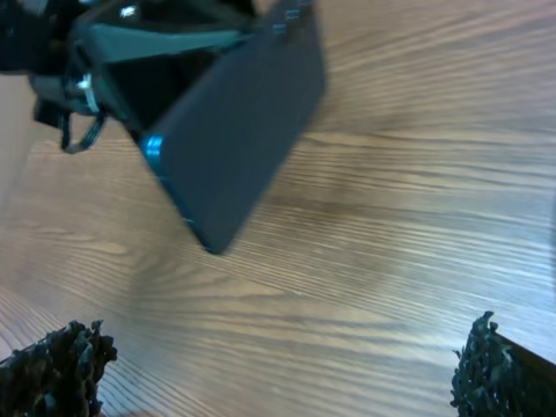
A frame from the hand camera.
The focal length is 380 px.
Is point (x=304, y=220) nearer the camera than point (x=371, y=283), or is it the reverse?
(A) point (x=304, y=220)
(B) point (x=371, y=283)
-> B
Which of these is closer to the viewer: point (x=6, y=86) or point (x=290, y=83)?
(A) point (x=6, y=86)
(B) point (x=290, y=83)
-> B
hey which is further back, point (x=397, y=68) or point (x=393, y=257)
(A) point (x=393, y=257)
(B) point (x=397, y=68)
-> B
